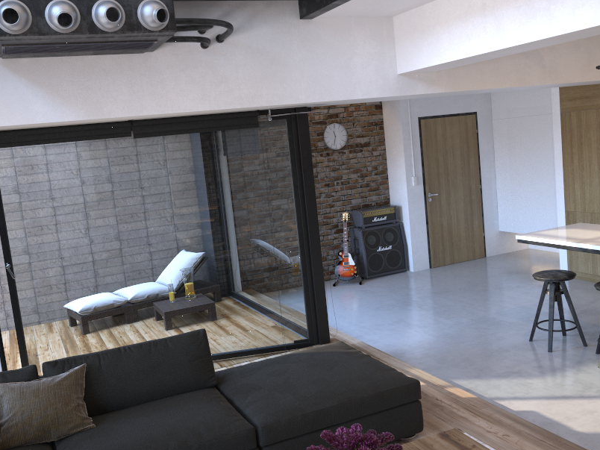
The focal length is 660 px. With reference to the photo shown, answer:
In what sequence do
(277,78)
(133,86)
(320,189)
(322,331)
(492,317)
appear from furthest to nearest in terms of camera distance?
(320,189) → (492,317) → (322,331) → (277,78) → (133,86)

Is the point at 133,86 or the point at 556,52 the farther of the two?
the point at 556,52

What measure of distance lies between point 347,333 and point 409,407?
2897 mm

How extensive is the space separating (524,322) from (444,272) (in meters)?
2.63

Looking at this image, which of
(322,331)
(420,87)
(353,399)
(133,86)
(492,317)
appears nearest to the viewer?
(353,399)

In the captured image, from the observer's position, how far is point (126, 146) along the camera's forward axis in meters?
5.42

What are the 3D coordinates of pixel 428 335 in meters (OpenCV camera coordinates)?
(1.24, 1.06, 6.35)

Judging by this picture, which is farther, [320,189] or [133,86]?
[320,189]

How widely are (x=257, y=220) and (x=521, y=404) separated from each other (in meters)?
2.52

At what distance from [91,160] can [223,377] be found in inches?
89.8

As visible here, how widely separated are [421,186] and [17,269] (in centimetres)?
556

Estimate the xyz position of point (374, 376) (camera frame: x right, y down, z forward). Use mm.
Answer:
(434, 886, 3856)

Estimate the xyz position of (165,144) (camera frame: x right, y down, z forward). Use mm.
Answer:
(-1105, -661, 5452)

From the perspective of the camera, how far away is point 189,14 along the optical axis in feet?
15.0

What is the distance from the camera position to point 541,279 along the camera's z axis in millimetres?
5591

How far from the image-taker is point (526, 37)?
3968 mm

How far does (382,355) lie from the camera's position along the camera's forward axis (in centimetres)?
562

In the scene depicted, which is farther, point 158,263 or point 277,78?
point 158,263

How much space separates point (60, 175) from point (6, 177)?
0.41 metres

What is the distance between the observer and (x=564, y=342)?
5.75 meters

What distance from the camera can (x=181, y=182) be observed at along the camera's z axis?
550cm

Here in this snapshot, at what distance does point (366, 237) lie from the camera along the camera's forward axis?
9054mm

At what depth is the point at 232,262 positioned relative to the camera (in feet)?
18.5
